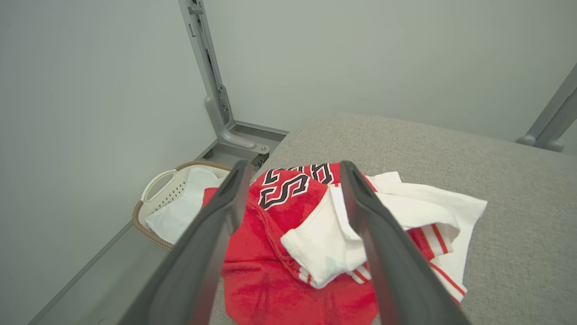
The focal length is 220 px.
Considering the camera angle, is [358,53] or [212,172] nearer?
[358,53]

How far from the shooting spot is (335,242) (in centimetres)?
17.0

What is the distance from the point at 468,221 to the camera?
0.220 metres

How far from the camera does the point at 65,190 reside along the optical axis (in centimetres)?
44.6

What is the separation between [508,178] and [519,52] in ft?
1.263

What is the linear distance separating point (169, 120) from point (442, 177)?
666mm

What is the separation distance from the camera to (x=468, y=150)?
0.324m

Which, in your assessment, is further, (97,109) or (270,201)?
(97,109)

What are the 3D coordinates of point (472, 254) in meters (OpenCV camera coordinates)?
(0.179, 0.096, 0.207)

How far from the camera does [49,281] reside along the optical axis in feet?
1.476

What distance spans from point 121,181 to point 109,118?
0.544 feet

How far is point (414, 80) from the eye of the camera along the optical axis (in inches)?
22.73

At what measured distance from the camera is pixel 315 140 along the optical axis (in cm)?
38.6

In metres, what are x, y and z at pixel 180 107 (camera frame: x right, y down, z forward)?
(-0.326, -0.148, 0.661)

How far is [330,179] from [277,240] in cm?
9.5

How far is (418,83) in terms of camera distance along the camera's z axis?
0.579 metres

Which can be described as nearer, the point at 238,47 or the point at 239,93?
the point at 238,47

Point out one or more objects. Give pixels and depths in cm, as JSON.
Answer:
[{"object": "garment", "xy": [292, 217], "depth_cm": 21.3}, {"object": "basket", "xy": [155, 198], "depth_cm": 58.6}]
